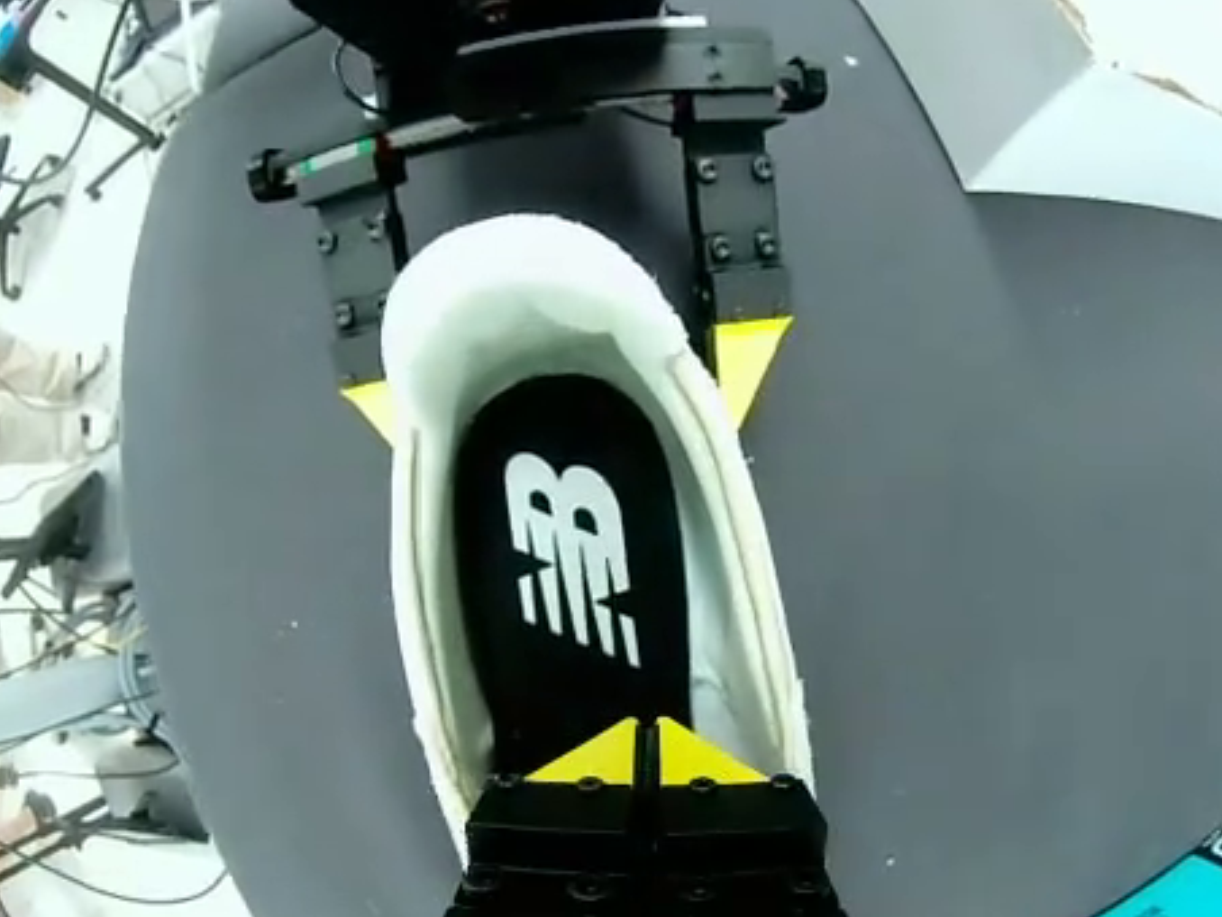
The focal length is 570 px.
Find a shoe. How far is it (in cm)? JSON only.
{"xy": [582, 555], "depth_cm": 14.6}
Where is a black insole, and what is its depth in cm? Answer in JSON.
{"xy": [566, 496], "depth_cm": 14.5}
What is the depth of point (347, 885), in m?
0.194
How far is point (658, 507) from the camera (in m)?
0.146
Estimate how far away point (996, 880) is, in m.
0.186
